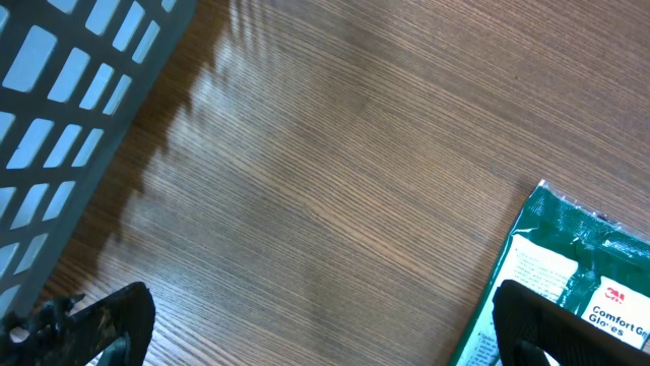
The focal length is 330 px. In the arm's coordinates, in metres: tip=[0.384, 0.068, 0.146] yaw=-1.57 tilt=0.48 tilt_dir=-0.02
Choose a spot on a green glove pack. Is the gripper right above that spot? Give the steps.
Green glove pack: at (574, 255)
Going straight down, the gripper lands at: (321, 232)
Gap right in the picture ≈ 0.193 m
Gap up in the picture ≈ -0.014 m
Picture right, in the arm's axes = (cos(yaw), sin(yaw)) = (cos(-1.57), sin(-1.57)) = (0.001, -1.000)
Picture up, in the arm's axes = (-sin(yaw), cos(yaw)) = (1.000, 0.001)
Move = gap right × picture right + gap up × picture up = 0.193 × (0.001, -1.000) + (-0.014) × (1.000, 0.001) = (-0.014, -0.193) m
New position = tip + move = (0.384, 0.068) + (-0.014, -0.193) = (0.370, -0.125) m
Length of the move = √((-0.014)² + (-0.193)²) = 0.194 m
Lined up (within 0.02 m)? 0.194 ≥ 0.02, so no
